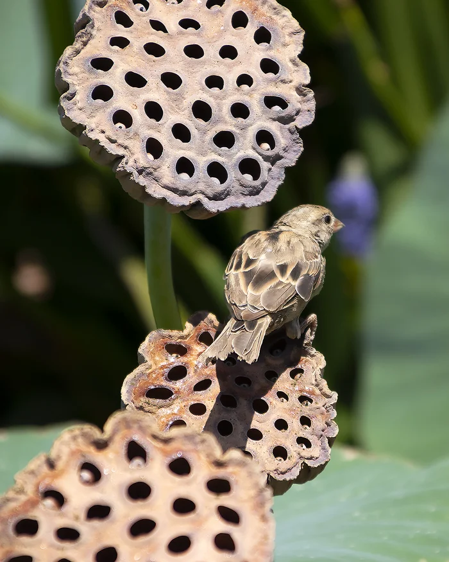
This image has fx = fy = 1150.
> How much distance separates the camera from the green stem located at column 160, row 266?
About 748 mm from the camera.
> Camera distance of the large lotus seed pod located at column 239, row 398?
Looks like 703 mm.
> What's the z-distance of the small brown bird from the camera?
About 770 mm from the camera.
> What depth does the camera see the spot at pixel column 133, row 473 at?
Its depth is about 612 mm.
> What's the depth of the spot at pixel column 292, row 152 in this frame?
Somewhere near 716 mm.
